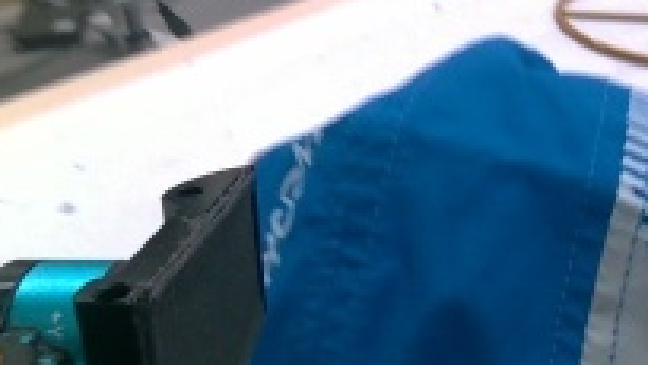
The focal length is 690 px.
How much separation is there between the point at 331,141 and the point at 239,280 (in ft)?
0.176

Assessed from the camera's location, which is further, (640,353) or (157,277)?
(640,353)

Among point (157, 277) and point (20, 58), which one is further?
point (20, 58)

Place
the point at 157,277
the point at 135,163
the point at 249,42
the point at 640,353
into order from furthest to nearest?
1. the point at 249,42
2. the point at 135,163
3. the point at 640,353
4. the point at 157,277

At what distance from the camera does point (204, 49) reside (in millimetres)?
451

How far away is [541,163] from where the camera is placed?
0.122 m

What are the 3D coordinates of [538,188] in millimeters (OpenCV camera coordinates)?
(39, 1, 120)

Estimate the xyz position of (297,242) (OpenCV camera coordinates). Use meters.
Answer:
(-0.005, 0.012, 0.139)

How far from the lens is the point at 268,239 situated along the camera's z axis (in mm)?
147

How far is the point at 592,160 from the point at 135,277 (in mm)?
84

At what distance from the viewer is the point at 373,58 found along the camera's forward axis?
0.422 meters

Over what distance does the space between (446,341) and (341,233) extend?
0.029 metres

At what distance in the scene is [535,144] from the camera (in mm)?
125

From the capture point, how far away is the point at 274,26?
47.3cm

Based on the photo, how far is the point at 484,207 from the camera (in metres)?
0.122

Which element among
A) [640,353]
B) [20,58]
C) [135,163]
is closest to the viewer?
[640,353]

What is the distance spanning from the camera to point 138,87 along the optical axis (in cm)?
40.9

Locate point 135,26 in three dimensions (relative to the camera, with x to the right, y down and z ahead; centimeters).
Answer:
(-32.4, -27.3, 126.4)

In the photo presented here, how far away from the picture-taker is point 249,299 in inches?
3.74

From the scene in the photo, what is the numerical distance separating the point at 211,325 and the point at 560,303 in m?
0.063

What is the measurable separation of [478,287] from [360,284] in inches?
0.89

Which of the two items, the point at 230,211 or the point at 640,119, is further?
the point at 640,119
